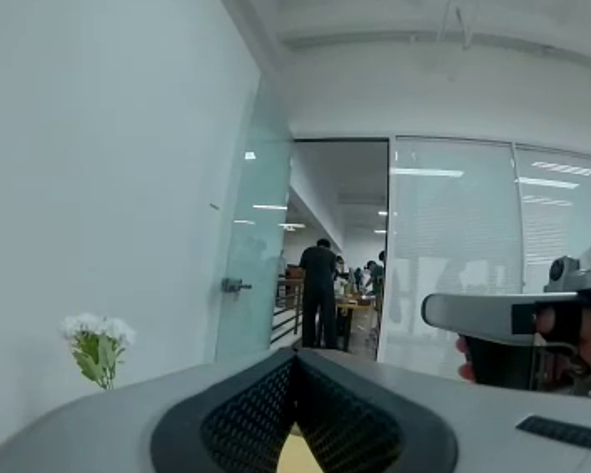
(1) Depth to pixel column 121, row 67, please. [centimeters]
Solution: 64.7 cm
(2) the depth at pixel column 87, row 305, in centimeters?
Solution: 64.7 cm
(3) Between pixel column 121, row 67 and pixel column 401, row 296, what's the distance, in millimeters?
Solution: 2089 mm
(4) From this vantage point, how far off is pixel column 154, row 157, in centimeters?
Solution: 87.2 cm
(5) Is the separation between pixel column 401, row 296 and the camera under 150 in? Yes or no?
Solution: yes
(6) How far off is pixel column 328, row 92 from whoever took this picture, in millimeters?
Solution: 2204 mm
